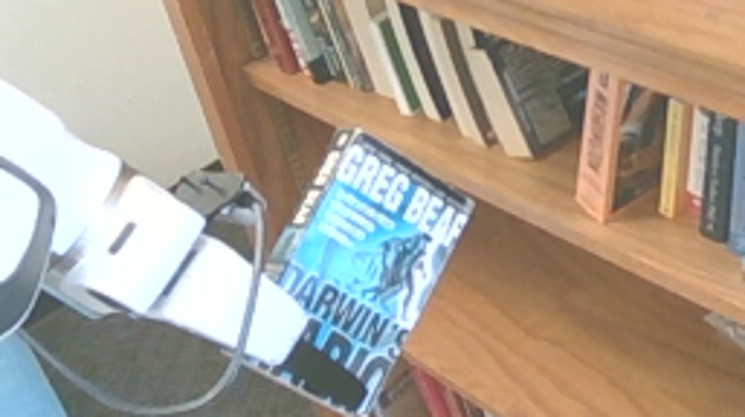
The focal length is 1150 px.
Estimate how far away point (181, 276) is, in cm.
64.3
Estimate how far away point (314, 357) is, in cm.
74.6
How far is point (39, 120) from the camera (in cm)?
64.7
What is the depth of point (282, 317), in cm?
65.5
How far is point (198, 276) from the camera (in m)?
0.64
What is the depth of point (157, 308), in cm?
63.7
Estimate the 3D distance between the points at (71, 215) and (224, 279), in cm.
9.4
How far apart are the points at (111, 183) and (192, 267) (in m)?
0.07
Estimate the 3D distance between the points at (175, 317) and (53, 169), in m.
0.11
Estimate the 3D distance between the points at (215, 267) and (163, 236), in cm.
3.3
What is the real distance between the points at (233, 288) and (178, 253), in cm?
3.6
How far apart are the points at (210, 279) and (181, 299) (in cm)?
1.9
